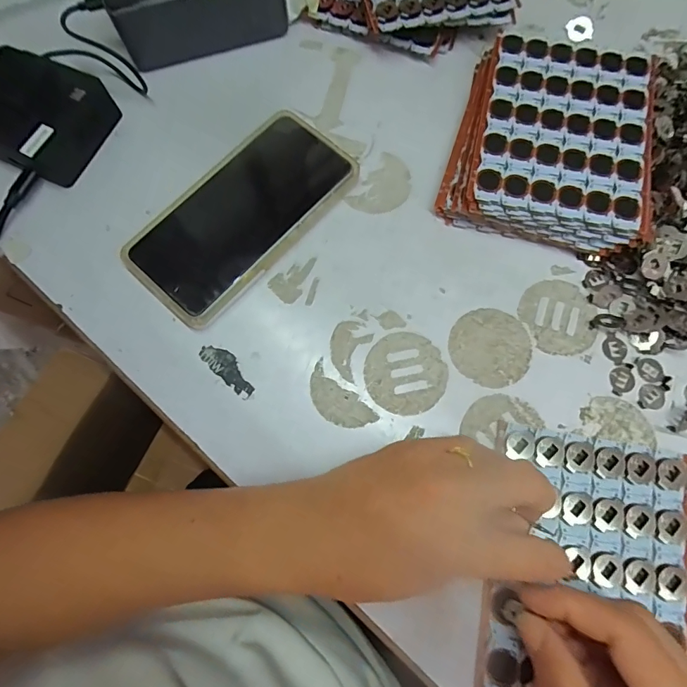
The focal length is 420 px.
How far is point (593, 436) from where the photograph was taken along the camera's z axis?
0.878 feet

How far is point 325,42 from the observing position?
14.21 inches

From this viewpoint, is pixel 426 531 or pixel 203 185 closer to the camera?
pixel 426 531

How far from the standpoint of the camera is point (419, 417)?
274 millimetres

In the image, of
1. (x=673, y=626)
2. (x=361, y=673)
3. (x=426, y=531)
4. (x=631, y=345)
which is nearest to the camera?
(x=426, y=531)

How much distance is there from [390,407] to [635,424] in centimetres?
15.8

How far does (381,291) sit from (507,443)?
0.13 m

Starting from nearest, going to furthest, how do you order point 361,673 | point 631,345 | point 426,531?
point 426,531 → point 631,345 → point 361,673

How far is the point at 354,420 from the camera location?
0.897ft

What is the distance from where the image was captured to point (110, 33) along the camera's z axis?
13.03 inches

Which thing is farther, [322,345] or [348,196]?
[348,196]

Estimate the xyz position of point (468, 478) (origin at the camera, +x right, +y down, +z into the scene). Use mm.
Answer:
(62, 67, 211)

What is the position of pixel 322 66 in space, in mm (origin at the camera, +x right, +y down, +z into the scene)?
(-18, -231, 354)

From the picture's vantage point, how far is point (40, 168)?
0.30 m

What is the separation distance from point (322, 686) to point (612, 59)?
19.87 inches

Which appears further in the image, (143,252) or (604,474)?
(143,252)

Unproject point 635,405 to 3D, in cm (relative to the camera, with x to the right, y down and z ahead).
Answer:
(19.0, 4.0, 27.6)

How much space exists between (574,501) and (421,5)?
0.37 metres

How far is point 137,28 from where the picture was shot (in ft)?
1.06

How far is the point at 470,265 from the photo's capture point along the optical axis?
0.994 feet

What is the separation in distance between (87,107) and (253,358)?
226 mm

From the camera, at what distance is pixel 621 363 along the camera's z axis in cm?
28.2

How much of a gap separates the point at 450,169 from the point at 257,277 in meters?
0.16
